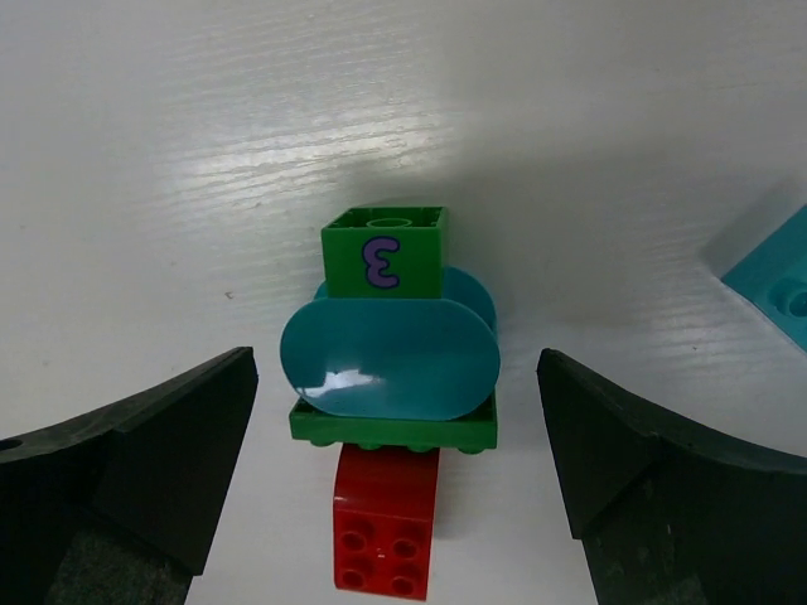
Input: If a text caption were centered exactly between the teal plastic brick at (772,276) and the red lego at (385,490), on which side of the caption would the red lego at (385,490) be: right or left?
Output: Left.
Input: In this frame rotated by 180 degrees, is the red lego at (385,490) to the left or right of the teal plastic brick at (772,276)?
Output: Right.
